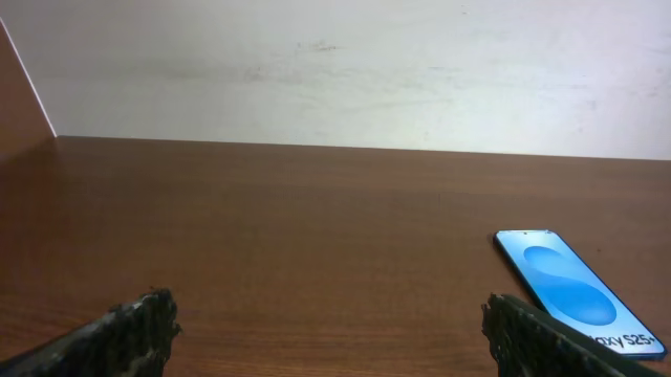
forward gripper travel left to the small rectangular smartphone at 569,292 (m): 0.175
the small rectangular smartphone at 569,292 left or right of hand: right
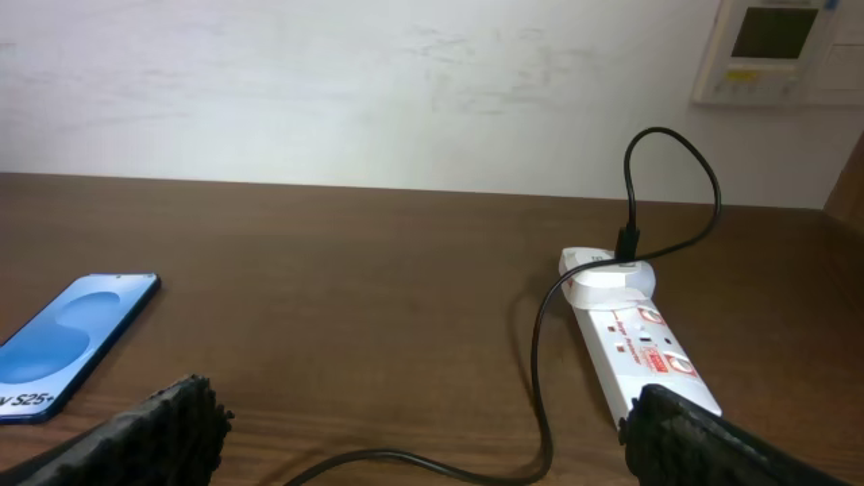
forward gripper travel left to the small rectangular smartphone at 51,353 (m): 0.182
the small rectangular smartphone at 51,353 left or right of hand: left
